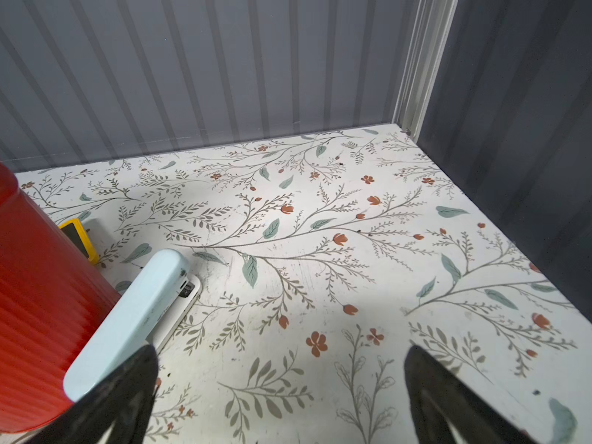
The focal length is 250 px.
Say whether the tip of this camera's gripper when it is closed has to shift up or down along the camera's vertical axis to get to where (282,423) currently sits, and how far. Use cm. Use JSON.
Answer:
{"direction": "down", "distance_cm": 7.5}

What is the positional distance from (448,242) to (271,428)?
22.4 centimetres

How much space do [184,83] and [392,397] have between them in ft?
1.470

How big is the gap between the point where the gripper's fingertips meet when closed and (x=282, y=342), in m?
0.112

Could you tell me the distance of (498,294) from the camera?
22.3 centimetres

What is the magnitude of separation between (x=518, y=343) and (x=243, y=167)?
0.340m

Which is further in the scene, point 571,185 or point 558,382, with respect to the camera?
point 571,185

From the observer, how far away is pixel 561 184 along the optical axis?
255mm

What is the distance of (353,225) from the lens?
28.2 centimetres

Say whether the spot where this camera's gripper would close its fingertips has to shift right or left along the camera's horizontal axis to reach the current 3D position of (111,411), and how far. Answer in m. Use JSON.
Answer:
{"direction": "left", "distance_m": 0.042}

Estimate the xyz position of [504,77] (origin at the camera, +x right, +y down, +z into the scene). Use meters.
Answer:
(0.240, -0.156, 0.297)

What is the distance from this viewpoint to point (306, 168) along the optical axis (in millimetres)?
359

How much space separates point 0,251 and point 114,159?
339mm

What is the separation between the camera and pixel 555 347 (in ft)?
0.633

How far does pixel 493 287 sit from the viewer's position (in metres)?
0.227

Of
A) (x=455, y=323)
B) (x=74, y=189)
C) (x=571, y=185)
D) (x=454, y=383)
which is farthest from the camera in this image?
(x=74, y=189)

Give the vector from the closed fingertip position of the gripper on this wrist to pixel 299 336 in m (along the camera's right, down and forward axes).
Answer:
(0.009, 0.037, 0.108)

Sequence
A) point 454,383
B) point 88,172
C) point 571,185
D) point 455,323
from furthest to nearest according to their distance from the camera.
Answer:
point 88,172 → point 571,185 → point 455,323 → point 454,383

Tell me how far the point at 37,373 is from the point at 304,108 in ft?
1.435

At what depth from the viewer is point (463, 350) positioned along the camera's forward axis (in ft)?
0.634

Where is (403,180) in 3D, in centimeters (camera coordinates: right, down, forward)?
(13.9, -5.2, 33.4)

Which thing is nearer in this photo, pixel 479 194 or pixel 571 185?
pixel 571 185

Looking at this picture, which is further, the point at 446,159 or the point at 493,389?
the point at 446,159

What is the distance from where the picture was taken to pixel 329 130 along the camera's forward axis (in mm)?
471

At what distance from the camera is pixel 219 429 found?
163mm

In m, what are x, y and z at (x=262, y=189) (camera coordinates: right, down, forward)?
(-0.045, -0.040, 0.331)

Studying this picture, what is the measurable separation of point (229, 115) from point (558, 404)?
47.3 centimetres
